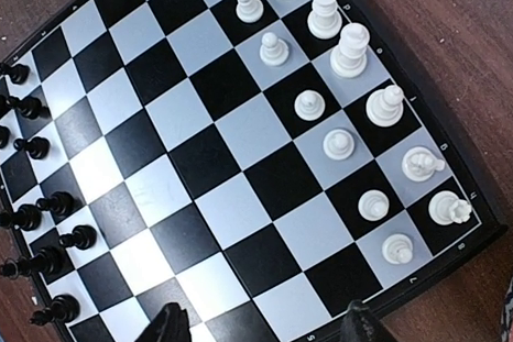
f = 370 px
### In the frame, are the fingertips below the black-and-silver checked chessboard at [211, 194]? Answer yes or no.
Yes.

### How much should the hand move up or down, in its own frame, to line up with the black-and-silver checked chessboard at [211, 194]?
Down 0.030 m.

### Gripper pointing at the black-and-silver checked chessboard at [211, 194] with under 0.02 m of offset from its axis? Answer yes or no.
No.

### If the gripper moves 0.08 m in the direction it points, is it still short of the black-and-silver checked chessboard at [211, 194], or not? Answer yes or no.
Yes.

